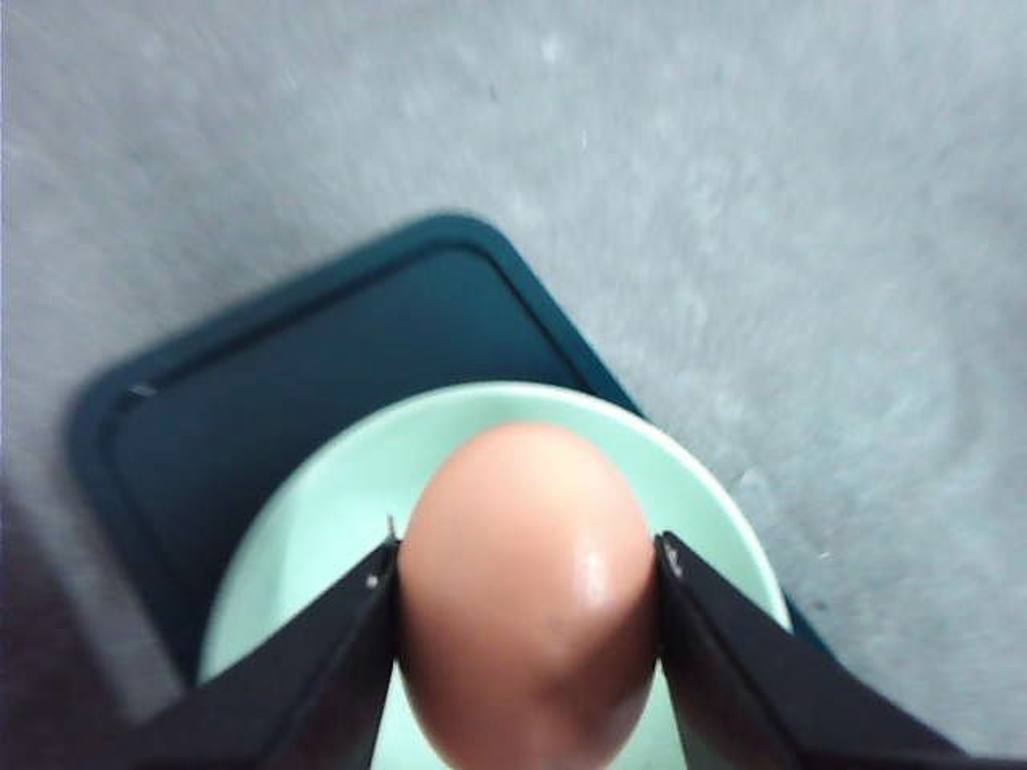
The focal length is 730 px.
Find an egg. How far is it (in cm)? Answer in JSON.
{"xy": [530, 557], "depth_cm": 10.4}
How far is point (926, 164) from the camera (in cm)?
33.9
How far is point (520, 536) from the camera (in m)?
0.106
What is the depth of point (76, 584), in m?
0.216
